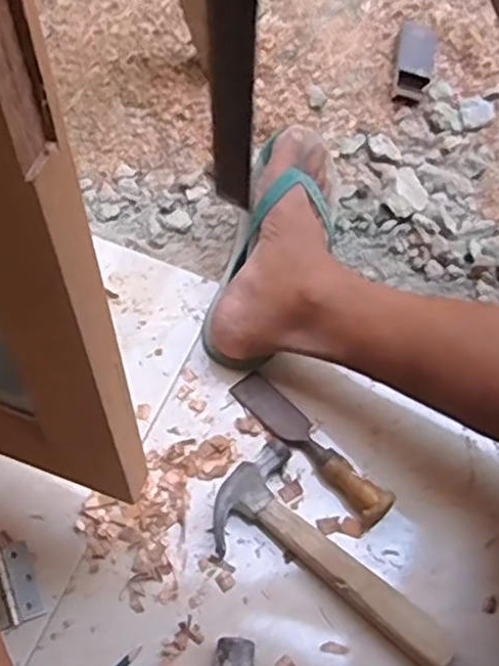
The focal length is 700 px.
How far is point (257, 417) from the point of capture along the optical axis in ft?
2.35

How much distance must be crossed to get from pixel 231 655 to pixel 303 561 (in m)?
0.11

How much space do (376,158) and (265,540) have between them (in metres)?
0.49

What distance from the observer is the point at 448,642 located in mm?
609

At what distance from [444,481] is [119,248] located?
1.424ft

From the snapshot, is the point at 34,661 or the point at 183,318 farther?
the point at 183,318

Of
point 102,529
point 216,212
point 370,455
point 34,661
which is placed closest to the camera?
point 34,661

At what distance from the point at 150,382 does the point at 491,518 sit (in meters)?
0.36

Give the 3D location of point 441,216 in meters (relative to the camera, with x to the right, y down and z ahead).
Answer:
(0.206, -0.121, 0.839)

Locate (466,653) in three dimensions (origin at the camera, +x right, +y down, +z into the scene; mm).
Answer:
(197, 288, 620)

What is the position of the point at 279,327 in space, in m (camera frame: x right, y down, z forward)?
(0.027, -0.003, 0.694)

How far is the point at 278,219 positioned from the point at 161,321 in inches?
6.31

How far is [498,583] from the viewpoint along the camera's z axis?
659 millimetres

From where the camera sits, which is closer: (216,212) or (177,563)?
(177,563)

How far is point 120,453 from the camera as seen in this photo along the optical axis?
0.50 m

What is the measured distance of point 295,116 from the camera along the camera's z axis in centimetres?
93.5

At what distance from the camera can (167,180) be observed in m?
0.89

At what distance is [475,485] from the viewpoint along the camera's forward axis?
2.321 feet

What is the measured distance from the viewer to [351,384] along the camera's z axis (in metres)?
0.74

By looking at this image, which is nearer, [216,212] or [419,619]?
[419,619]

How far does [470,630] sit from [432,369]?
24.1cm

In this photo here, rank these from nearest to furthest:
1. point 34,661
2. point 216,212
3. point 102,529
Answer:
point 34,661 < point 102,529 < point 216,212

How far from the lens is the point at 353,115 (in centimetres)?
94.9
